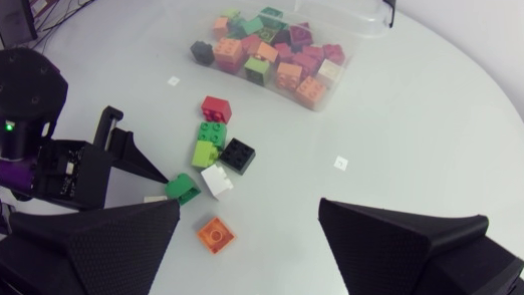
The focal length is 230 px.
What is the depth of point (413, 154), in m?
0.269
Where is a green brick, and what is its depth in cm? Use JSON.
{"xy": [182, 189], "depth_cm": 24.3}
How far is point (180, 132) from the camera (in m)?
0.308
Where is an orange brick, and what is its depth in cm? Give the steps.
Location: (215, 234)
Opposite edges: (205, 224), (225, 246)
Apparent size = √((225 - 205)² + (246 - 224)²) = 30 px
Actual size ≈ 3.2 cm
Depth = focal length × actual size / apparent size = 230 × 3.2 / 30 = 24.5 cm
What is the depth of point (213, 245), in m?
0.230
